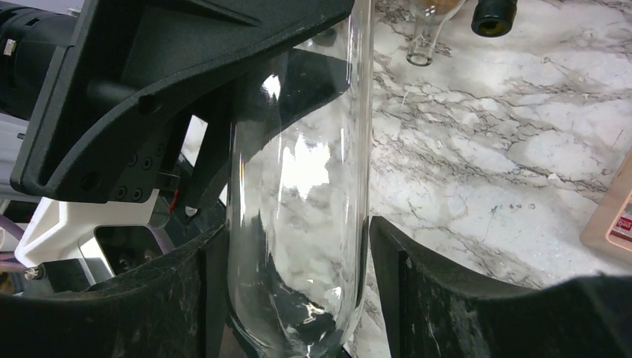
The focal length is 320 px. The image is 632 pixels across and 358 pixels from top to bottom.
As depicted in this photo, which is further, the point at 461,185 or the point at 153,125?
the point at 461,185

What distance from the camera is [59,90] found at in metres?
0.100

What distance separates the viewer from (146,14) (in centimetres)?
11.5

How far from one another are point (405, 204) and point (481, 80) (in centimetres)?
17.7

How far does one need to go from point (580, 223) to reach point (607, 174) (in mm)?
55

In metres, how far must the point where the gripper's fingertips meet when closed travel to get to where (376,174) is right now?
0.296

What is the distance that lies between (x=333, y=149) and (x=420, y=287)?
0.058 m

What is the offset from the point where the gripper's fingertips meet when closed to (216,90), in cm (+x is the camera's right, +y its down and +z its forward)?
(-5.1, -6.9, 3.0)

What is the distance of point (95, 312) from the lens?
0.165ft

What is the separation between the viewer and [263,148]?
0.389ft

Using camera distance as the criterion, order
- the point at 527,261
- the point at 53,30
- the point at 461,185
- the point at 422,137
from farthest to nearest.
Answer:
the point at 422,137 → the point at 461,185 → the point at 527,261 → the point at 53,30

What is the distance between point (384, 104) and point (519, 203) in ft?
0.673

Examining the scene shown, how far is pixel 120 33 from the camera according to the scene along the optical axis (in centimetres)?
11.0

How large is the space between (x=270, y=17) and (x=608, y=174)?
1.216 ft

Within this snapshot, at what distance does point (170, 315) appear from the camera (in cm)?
7.6

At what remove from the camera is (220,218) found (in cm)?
54.6

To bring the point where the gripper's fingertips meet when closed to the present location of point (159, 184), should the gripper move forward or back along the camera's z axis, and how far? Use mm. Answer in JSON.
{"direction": "forward", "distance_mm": 20}

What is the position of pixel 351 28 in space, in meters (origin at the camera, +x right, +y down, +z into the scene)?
(0.012, -0.056, 0.119)

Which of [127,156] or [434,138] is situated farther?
[434,138]

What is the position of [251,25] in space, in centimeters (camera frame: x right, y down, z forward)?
(-2.2, -5.3, 10.9)

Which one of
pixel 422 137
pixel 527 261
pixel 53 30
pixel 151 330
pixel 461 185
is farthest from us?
pixel 422 137

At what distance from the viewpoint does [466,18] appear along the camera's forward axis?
1.350ft

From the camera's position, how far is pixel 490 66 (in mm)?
387

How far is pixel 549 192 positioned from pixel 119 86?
1.273 ft

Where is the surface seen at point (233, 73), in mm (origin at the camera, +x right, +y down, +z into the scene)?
(-29, -37, 111)

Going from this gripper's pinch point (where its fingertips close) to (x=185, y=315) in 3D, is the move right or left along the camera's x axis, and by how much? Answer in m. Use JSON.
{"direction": "left", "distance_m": 0.030}
